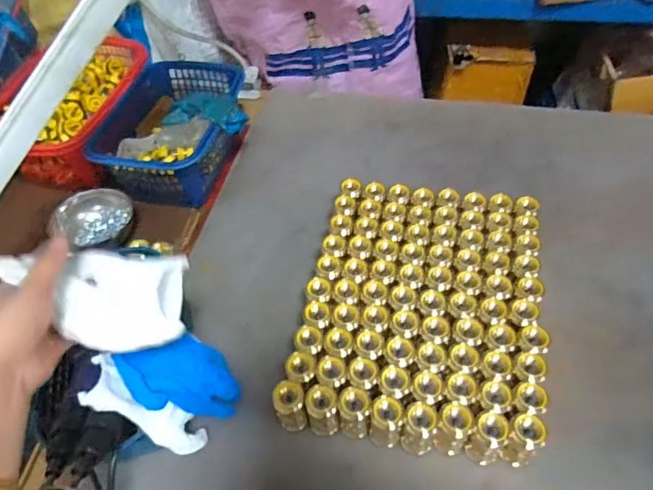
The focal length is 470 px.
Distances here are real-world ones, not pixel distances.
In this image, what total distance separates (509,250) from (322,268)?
0.723ft

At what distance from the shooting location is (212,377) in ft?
1.53

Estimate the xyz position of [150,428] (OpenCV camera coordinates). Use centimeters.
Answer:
(-15.9, 16.5, 41.6)

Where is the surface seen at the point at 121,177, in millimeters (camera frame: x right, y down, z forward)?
(-294, -97, 658)

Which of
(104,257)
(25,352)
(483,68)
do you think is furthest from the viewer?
(483,68)

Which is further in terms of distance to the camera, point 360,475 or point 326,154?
point 326,154

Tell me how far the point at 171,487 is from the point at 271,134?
0.55 meters

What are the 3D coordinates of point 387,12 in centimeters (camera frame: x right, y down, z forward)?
(9.9, -37.9, 76.2)

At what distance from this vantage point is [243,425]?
20.04 inches

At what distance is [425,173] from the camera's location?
79.5cm

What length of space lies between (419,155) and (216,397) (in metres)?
0.53

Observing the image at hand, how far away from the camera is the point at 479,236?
1.863 ft

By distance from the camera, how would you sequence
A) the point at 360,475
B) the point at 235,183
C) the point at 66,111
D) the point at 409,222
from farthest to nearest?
the point at 235,183 → the point at 66,111 → the point at 409,222 → the point at 360,475

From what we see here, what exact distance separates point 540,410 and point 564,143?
0.45 metres

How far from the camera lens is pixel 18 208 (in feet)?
2.31

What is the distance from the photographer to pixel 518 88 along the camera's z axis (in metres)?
1.32

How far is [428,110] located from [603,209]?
0.31 m

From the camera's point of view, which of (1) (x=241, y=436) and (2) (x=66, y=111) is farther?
(2) (x=66, y=111)

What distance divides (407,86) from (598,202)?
0.41 m

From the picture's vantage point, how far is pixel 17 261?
0.39 meters

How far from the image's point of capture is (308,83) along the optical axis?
87.3cm

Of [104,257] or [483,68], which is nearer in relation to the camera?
[104,257]

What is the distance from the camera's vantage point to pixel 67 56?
1.574 feet
